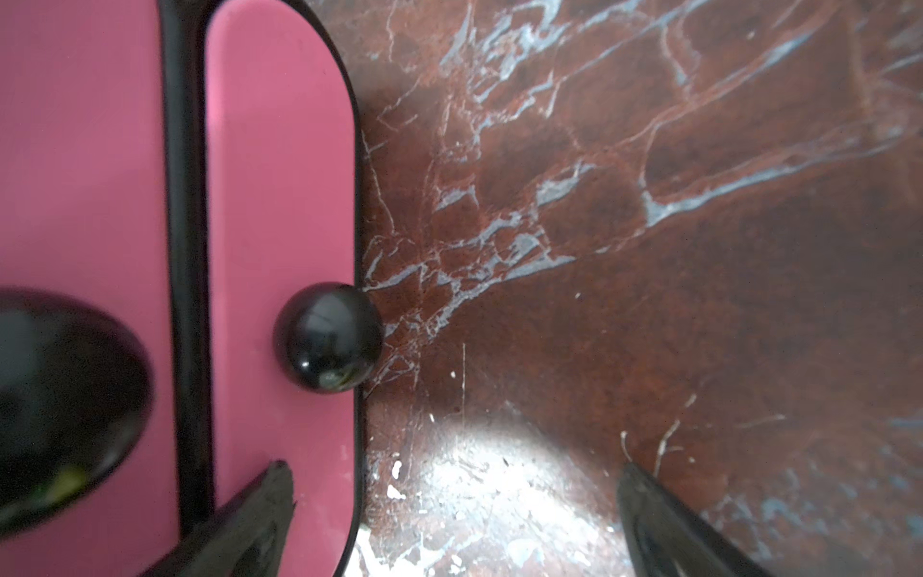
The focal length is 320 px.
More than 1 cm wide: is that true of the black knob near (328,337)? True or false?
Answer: true
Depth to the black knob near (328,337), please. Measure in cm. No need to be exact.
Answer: 9 cm
